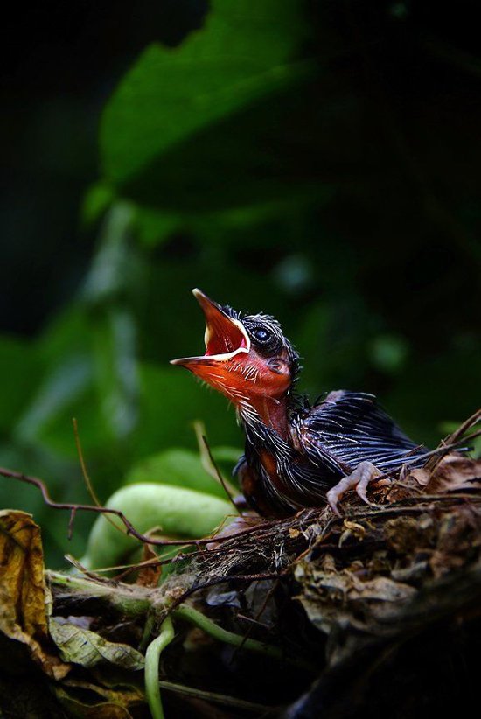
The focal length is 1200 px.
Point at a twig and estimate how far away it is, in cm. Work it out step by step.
Location: (216, 698)
Edge pixels: (158, 682), (274, 708)
Span in pixels = sqrt((274 - 158)^2 + (708 - 682)^2) = 119 px
True span: about 2.7 cm
Depth = focal length * true span / span in pixels = 1200 * 2.7 / 119 = 27.2 cm
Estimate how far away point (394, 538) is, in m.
0.258
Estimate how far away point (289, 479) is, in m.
0.298
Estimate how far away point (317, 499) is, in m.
0.296
